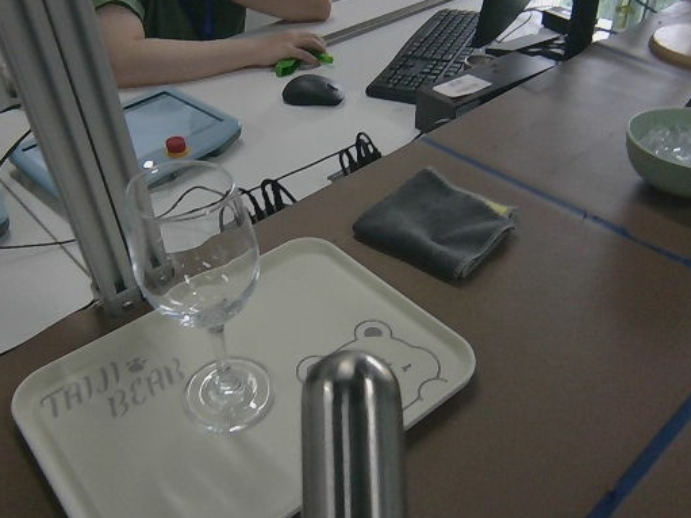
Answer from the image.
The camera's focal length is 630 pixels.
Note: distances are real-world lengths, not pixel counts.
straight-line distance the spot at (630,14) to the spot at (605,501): 40.2in
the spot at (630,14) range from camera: 45.9in
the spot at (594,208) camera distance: 26.2in
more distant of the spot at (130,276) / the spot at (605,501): The spot at (130,276)
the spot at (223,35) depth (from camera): 55.3in
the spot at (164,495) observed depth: 16.4in
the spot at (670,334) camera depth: 20.9in
